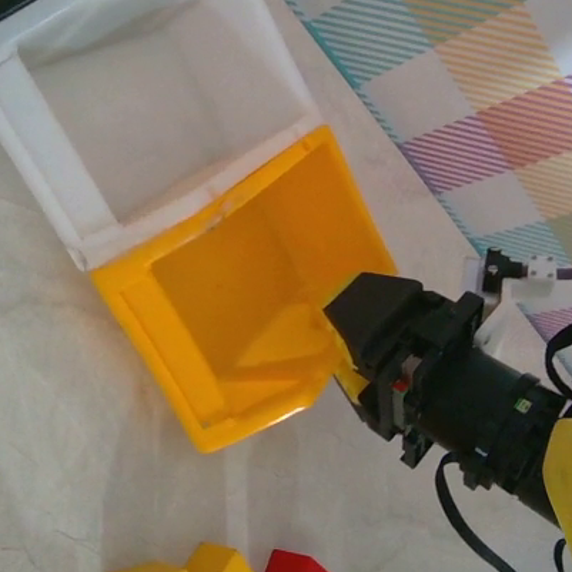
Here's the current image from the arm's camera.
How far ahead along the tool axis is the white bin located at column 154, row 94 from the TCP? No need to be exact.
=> 317 mm.
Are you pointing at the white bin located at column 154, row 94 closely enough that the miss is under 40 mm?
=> No.
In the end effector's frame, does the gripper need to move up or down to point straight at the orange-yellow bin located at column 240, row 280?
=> Down.
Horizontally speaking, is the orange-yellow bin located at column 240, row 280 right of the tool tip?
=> No.
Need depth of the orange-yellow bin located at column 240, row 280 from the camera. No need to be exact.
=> 393 mm.
